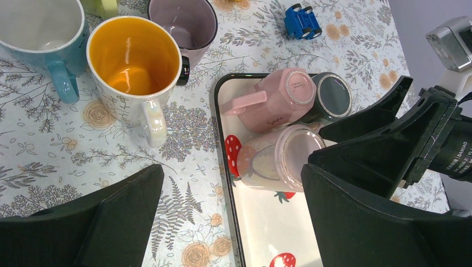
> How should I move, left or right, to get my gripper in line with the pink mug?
I'm going with right.
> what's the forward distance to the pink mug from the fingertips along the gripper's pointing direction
15.6 cm in the pointing direction.
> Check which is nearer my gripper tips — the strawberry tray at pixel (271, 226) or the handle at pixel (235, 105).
Closest is the handle.
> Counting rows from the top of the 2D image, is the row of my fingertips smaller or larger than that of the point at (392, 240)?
The row number is smaller for the fingertips.
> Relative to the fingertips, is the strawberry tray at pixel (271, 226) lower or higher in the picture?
The strawberry tray at pixel (271, 226) is lower in the picture.
